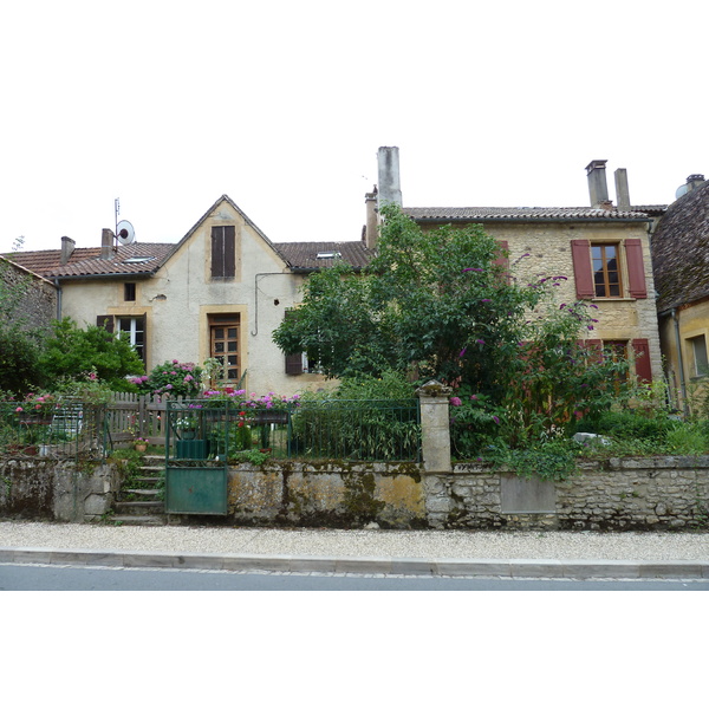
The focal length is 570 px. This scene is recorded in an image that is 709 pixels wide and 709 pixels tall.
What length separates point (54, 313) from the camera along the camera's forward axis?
55.1 ft

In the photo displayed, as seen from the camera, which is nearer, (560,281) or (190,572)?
(190,572)

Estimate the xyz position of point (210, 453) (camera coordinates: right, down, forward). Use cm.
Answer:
(-215, 147, 849)

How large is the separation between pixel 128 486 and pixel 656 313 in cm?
1509

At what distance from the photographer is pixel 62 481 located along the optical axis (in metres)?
8.48

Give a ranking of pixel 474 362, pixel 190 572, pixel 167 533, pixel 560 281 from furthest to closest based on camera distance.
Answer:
pixel 560 281 → pixel 474 362 → pixel 167 533 → pixel 190 572

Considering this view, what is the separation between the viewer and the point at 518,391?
8969mm

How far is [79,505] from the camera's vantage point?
27.5 feet

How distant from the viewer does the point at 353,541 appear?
283 inches

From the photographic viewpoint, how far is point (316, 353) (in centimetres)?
1078

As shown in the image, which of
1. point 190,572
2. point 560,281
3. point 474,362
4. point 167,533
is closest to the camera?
point 190,572

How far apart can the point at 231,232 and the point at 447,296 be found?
970 centimetres

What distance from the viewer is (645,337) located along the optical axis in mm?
16391

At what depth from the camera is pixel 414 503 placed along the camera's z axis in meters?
7.94

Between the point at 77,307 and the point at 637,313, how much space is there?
54.1 feet

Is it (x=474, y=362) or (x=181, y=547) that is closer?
(x=181, y=547)

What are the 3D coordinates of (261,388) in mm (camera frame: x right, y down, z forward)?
(-2663, 967, 16312)

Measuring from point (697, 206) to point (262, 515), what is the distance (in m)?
18.1

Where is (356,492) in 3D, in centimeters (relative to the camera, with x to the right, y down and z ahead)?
(2, 194, 800)

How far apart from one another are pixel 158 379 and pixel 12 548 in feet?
25.0

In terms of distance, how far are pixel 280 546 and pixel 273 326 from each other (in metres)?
10.2

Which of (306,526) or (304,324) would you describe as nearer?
(306,526)

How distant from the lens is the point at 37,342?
14367mm
